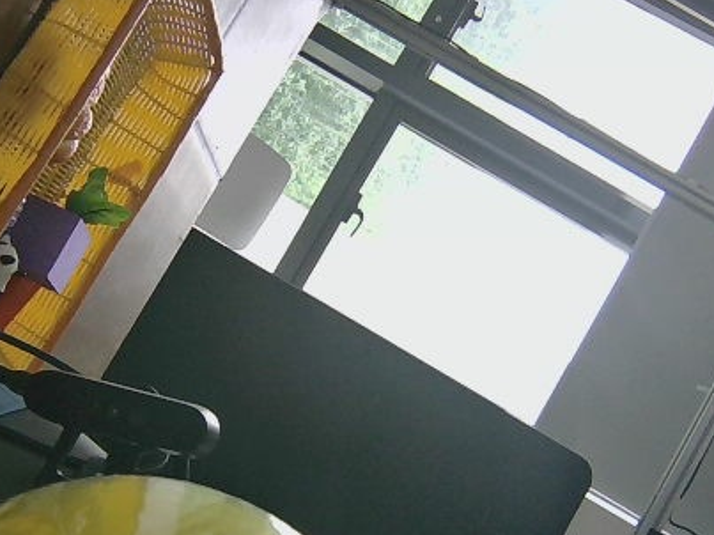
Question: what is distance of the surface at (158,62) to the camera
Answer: About 84 centimetres.

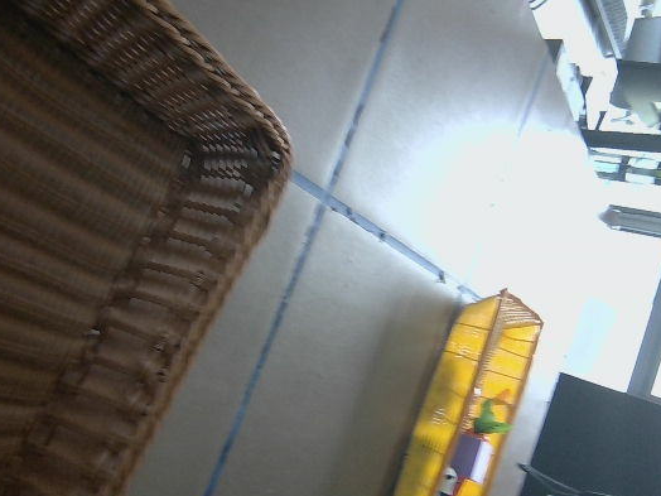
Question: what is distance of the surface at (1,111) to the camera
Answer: About 31 centimetres.

